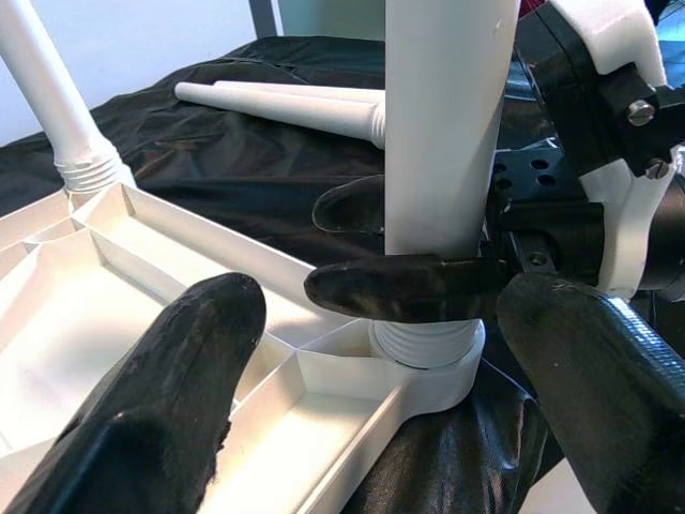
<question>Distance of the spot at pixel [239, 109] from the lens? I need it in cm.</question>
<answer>Roughly 50.6 centimeters</answer>
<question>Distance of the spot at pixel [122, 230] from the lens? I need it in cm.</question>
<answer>Roughly 31.3 centimeters</answer>
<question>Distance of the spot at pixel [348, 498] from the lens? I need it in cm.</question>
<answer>Roughly 16.9 centimeters</answer>
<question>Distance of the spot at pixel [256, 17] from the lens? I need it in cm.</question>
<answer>Roughly 86.8 centimeters</answer>
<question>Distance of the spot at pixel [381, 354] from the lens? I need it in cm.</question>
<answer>Roughly 19.3 centimeters</answer>
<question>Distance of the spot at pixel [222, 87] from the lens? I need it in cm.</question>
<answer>Roughly 53.0 centimeters</answer>
